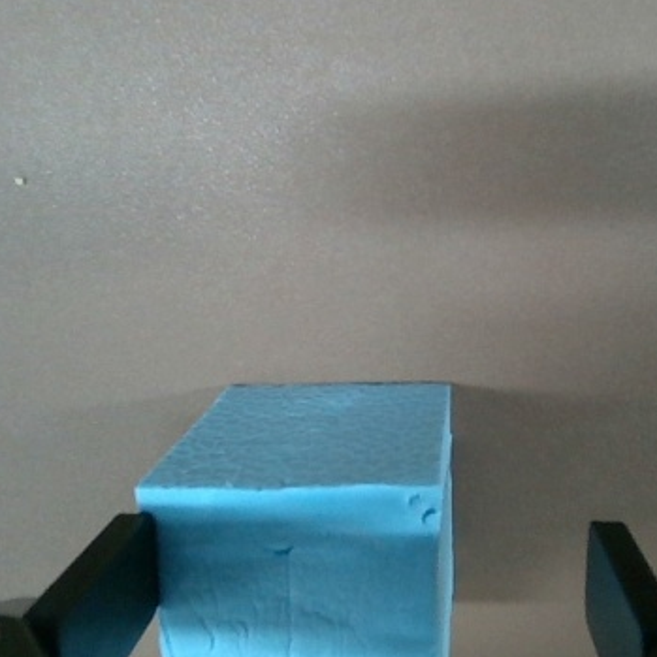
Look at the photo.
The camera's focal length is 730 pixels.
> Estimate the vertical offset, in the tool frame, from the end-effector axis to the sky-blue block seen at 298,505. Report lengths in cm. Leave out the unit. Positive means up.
2.6
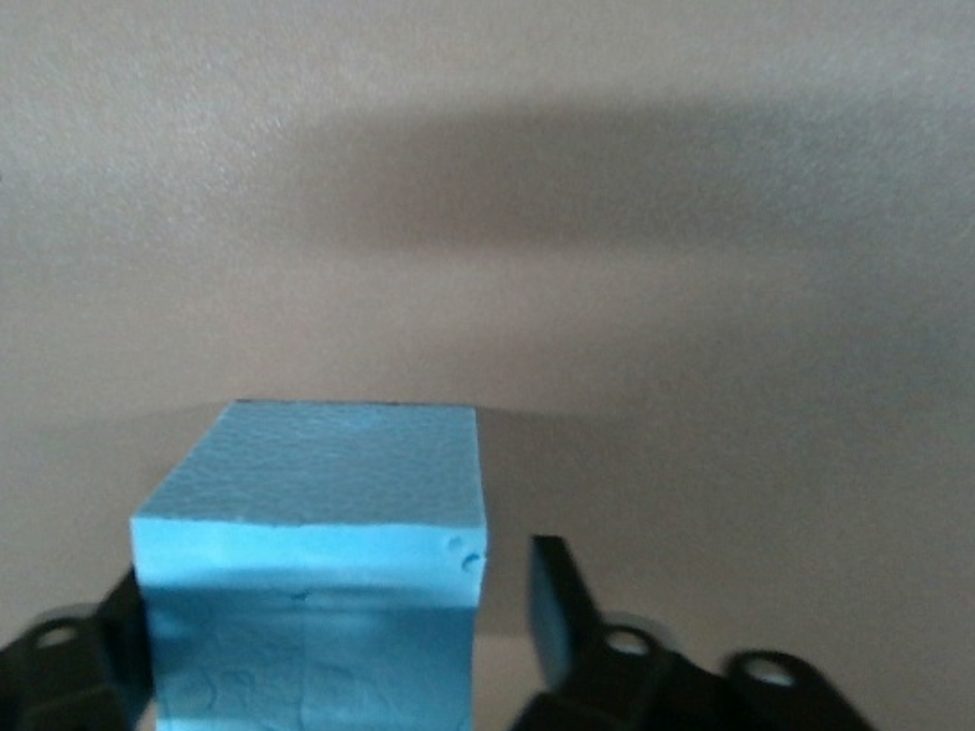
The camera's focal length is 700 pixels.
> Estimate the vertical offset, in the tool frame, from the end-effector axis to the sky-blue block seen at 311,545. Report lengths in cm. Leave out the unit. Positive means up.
3.3
